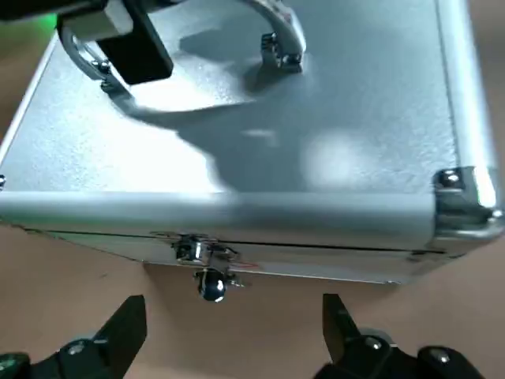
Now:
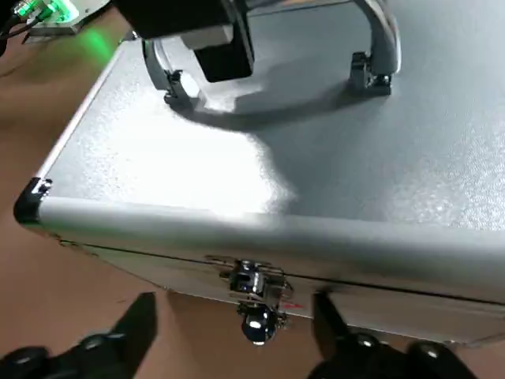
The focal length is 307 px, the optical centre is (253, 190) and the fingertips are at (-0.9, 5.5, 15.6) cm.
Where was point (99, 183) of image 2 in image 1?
[49, 175]
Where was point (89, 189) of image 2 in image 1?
[40, 182]
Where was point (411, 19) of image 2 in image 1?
out of view
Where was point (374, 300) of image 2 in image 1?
[310, 256]
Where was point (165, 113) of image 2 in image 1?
[104, 101]
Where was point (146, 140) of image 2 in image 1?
[88, 130]
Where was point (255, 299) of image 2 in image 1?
[200, 265]
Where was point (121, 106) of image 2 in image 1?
[62, 97]
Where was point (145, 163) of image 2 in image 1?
[89, 152]
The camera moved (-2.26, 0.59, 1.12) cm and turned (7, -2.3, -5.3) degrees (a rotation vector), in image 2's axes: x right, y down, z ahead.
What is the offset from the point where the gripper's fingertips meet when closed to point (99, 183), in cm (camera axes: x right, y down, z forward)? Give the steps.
In image 1: (49, 175)
Lens distortion: small
Corrected for the turn = (49, 175) rotated by (-7, 2.3, 5.3) degrees = (67, 195)
Disparity in x = 67 - 99 = -32 px
Pixels from centre = 67 - 253 = -186 px
Depth = (focal length * move right - pixels from centre * move ahead) / disparity = (307 * (-2.26) - (-186) * 1.12) / (-32) = (-693.82 - (-208.32)) / (-32) = -485.5 / (-32) = 15.2 cm
Right of the camera = (x - centre x) * depth / focal length = (99 - 253) * 15.2 / 307 = -7.6 cm
Down from the camera = (y - centre y) * depth / focal length = (183 - 190) * 15.2 / 307 = -0.3 cm
From the fingertips = (right, down, depth) - fingertips = (-7.6, -0.3, 15.2) - (-0.9, 5.5, 15.6) = (-6.7, -5.8, -0.4) cm
Between the fingers? no
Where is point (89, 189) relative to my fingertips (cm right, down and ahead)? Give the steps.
In image 1: (40, 182)
Lens distortion: small, but the parallax is too slight for a reliable depth
Depth by eye ≈ 14.6 cm
Right of the camera = (x - centre x) * depth / focal length = (89 - 253) * 14.6 / 307 = -7.8 cm
Down from the camera = (y - centre y) * depth / focal length = (189 - 190) * 14.6 / 307 = 0.0 cm
From the fingertips = (right, down, depth) - fingertips = (-7.8, 0.0, 14.6) - (-0.9, 5.5, 15.6) = (-6.9, -5.5, -1.0) cm
Between the fingers? no
